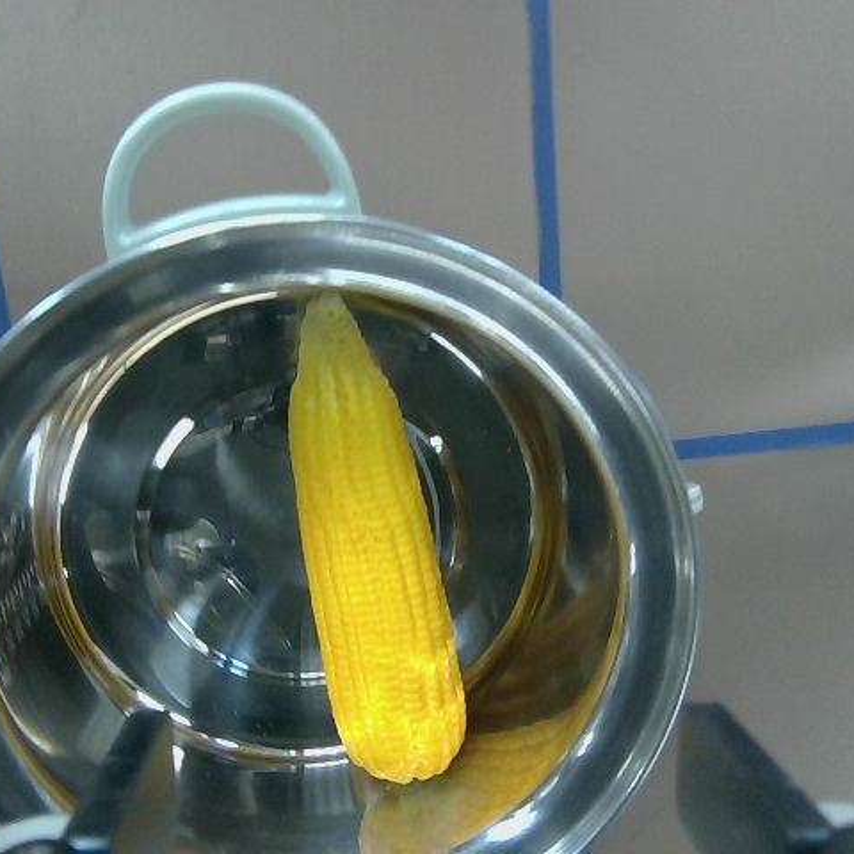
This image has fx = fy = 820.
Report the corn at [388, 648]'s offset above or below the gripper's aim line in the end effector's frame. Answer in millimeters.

Shift 29 millimeters down.

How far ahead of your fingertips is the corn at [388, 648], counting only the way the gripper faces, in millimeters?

About 116 millimeters along the axis.

